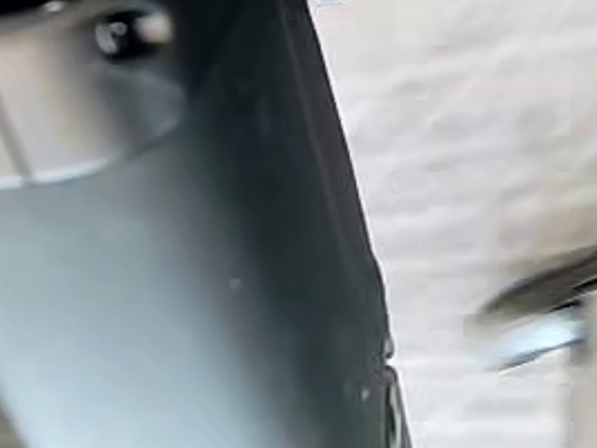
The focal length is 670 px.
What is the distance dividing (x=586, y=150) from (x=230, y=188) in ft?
2.111

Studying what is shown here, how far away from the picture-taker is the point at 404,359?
82.4 cm

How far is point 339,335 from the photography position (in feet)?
0.252

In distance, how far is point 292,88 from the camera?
68 millimetres

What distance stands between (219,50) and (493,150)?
652 mm

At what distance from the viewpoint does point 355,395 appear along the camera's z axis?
0.266 feet

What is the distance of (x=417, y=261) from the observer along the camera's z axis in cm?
76.4

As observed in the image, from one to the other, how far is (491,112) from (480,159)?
0.174 ft

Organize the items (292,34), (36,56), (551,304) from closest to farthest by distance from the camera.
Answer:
(36,56) < (292,34) < (551,304)

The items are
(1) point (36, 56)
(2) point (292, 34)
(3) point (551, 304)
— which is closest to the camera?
(1) point (36, 56)

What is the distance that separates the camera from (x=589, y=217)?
65.8cm

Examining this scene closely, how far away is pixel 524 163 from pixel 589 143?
2.74 inches

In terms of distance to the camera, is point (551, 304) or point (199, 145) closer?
point (199, 145)

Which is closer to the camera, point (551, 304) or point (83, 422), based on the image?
point (83, 422)

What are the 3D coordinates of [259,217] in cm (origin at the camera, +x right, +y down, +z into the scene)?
(-0.3, -0.1, 6.5)

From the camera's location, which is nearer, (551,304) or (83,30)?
(83,30)

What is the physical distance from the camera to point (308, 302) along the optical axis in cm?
7.2

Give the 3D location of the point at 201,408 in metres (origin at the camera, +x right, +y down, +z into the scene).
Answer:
(-0.008, 0.016, 0.068)

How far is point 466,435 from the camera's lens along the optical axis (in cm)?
83.0

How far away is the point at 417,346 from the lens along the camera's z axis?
2.654 ft

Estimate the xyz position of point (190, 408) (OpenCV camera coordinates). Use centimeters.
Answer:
(-0.9, 1.6, 6.8)

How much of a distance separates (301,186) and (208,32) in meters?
0.019

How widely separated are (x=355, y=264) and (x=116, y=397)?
2.8cm
